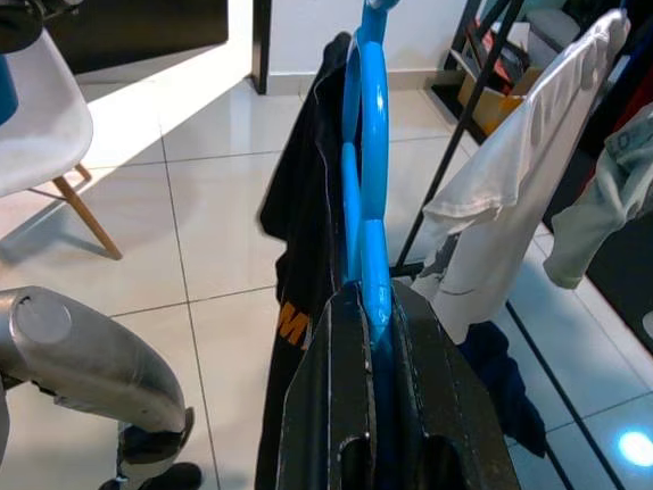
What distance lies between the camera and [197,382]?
1037mm

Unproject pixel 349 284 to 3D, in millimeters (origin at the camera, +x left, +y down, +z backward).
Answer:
(-5, 8, -93)

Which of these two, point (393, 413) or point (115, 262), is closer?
point (393, 413)

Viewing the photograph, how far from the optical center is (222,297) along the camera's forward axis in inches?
47.07

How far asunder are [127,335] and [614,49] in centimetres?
61.8

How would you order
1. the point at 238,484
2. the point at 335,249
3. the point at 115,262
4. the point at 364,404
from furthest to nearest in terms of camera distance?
the point at 115,262 > the point at 238,484 > the point at 335,249 > the point at 364,404

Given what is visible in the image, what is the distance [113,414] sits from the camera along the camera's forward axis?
0.488 meters

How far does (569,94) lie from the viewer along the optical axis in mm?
519

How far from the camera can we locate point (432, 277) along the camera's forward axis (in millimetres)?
755

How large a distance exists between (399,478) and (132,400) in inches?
18.85

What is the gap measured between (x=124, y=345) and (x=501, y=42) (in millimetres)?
626

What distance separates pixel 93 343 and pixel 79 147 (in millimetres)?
701

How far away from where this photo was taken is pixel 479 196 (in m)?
0.554

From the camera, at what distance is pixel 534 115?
1.724 ft

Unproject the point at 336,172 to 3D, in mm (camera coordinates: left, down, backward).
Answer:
(-3, -24, -152)

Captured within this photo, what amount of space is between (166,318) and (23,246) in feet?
1.401

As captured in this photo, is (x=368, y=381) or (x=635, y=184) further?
(x=635, y=184)

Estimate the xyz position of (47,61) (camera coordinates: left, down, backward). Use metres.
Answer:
(0.626, -0.411, -1.028)

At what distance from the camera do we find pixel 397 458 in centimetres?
7.0

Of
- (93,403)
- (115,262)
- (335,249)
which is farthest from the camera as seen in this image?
(115,262)

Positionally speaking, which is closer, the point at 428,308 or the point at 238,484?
the point at 428,308

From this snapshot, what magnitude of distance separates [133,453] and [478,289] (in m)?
0.527

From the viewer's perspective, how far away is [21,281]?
44.04 inches
